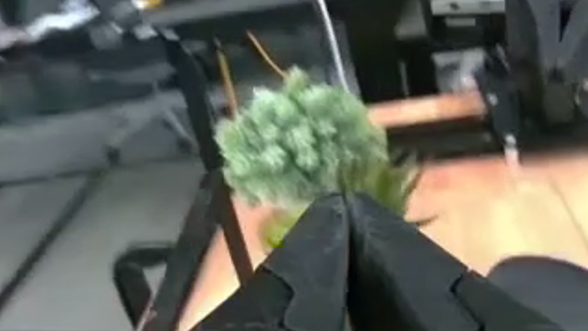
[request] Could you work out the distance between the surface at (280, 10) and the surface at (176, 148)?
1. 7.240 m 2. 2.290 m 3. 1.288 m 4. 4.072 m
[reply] 2
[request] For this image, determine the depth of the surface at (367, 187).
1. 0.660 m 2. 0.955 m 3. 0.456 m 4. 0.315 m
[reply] 3
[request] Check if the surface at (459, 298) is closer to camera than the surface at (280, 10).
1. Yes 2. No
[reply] 1
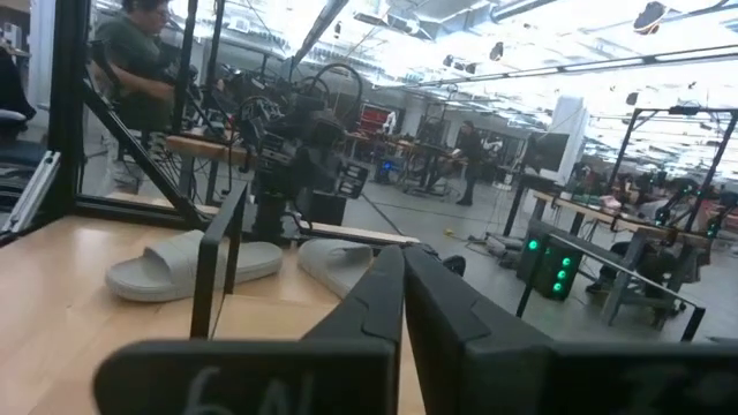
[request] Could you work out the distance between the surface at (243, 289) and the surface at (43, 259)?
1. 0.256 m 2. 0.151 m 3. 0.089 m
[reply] 1
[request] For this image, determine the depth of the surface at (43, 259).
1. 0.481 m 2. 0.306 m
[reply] 1
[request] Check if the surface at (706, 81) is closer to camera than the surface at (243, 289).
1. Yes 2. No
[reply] 2
